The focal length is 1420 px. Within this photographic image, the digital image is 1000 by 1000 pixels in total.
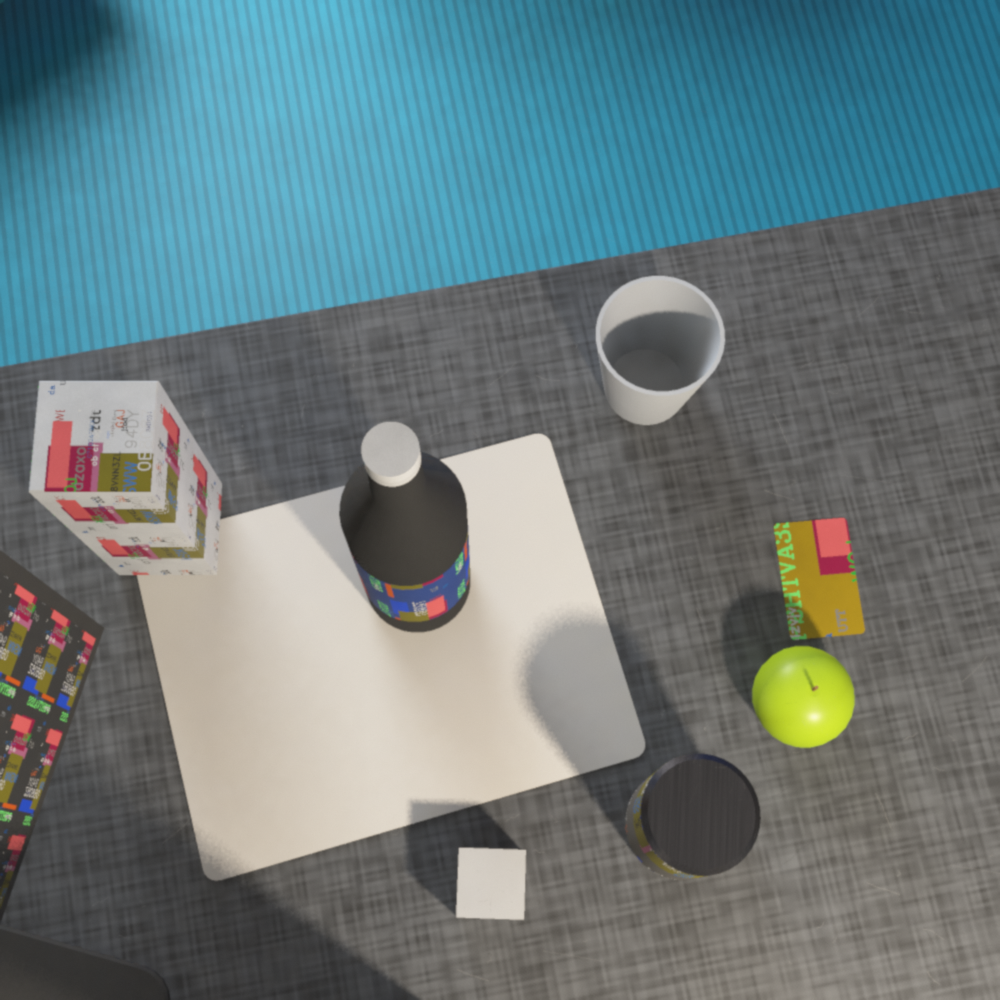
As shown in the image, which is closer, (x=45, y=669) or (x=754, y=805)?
(x=45, y=669)

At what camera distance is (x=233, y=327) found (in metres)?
1.077

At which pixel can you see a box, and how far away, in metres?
[126,476], 0.822 metres

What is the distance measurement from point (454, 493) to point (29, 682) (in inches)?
10.09

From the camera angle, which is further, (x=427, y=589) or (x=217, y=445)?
(x=217, y=445)

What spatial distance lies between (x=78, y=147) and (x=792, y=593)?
1.199 metres

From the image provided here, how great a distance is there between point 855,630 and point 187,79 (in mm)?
1228

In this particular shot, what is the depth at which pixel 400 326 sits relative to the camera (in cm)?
107.9

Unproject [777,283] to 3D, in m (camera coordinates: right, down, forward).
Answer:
(0.213, -0.166, 1.091)

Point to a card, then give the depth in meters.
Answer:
(818, 578), 1.026 meters

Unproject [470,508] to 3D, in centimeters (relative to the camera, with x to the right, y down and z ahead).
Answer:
(-2.2, 0.6, 103.8)

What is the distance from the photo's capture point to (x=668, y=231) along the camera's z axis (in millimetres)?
1781

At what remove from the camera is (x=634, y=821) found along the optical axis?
0.913 metres

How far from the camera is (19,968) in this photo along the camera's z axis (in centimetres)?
93.8

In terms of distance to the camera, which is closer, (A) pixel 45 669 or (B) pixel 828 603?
(A) pixel 45 669

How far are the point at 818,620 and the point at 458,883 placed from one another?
1.038 ft

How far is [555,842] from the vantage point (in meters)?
0.973

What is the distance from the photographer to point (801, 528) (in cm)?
103.6

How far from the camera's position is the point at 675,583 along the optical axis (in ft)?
3.362
